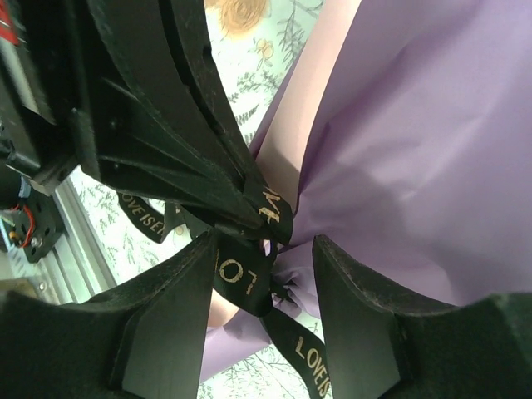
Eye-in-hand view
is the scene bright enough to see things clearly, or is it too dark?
bright enough to see clearly
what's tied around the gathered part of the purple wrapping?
a black ribbon with lettering
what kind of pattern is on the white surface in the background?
floral
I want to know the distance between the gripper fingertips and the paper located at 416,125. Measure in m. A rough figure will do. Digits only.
0.09
